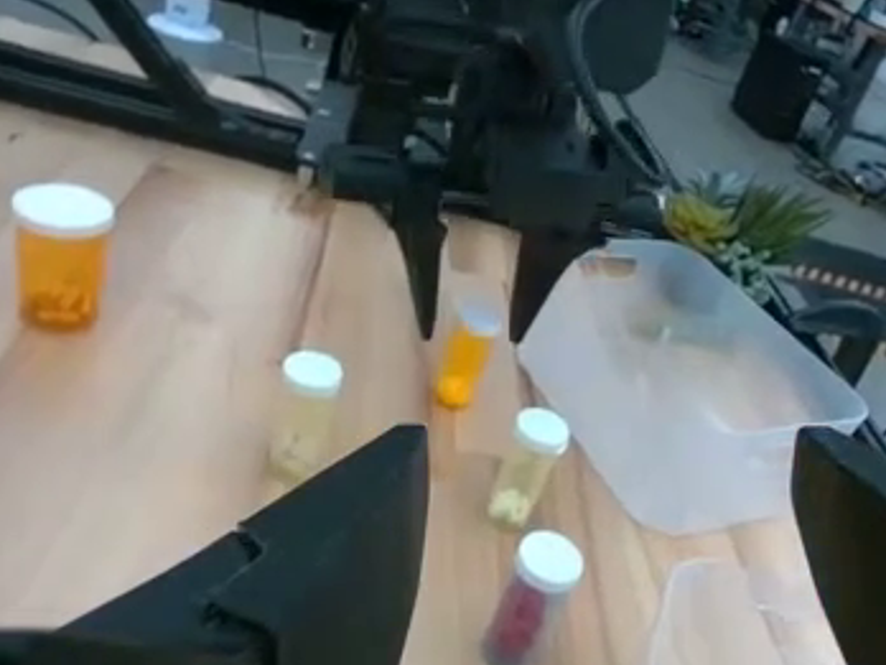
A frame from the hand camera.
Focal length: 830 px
### Splitting the picture with one vertical line so the slim bottle at <541, 426> and the orange medicine bottle at <59, 210> land on different sides, which side gets the slim bottle at <541, 426>: left or right?
A. left B. right
B.

### If a detector's box slid from the slim bottle at <541, 426> onto the orange medicine bottle at <59, 210> by mistake, did it slide left or right?
A. left B. right
A.

### If the photo is trimmed a little at a time from the top, which of the orange medicine bottle at <59, 210> or the slim bottle at <541, 426> gets cut off first?
A. the slim bottle B. the orange medicine bottle
B.

